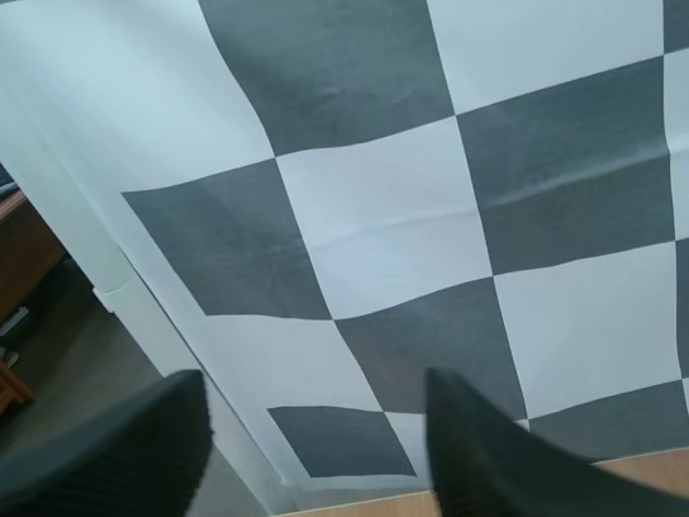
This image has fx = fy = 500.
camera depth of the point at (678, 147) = 0.373 meters
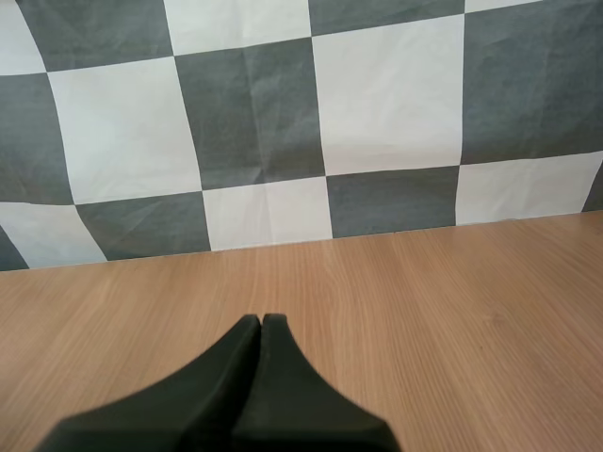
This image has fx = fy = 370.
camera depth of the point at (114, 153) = 0.442 meters
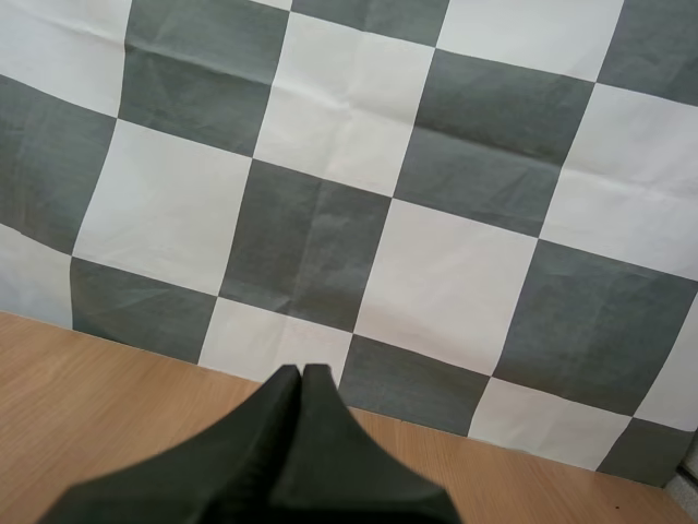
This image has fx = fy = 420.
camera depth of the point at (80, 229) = 0.455 meters
